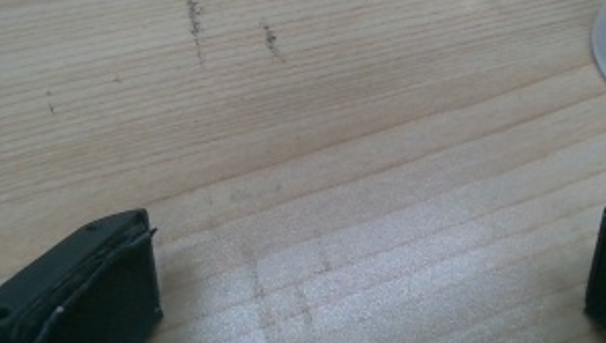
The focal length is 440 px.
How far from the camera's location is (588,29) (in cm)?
13.3

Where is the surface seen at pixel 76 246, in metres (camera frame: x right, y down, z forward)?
(-0.036, 0.012, 0.071)

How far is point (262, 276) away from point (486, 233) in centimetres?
5.4

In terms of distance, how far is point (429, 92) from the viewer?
12.4cm

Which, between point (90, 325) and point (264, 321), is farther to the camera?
point (264, 321)

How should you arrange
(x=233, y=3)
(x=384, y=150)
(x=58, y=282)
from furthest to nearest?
(x=233, y=3) → (x=384, y=150) → (x=58, y=282)

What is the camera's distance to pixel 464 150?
114 mm

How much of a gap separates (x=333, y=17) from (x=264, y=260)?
8.0 centimetres

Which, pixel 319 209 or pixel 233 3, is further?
pixel 233 3

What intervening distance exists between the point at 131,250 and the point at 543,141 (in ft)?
0.34

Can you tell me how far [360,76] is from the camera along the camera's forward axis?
0.13 m

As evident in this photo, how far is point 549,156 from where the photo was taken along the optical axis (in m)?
0.11

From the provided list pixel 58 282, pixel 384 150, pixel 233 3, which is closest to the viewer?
pixel 58 282

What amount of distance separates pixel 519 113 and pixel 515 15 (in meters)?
0.04

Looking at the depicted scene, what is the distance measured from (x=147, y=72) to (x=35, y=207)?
4.8 cm

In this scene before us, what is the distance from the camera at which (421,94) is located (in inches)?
4.87

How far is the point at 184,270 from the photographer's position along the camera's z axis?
0.10 m

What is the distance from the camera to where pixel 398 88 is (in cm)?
12.5

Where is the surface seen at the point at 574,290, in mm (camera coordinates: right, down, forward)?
(61, 27, 94)

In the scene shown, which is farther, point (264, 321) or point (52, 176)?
point (52, 176)

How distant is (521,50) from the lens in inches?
5.13

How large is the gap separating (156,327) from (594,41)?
144mm

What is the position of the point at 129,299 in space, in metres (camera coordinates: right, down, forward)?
(-0.029, 0.022, 0.075)
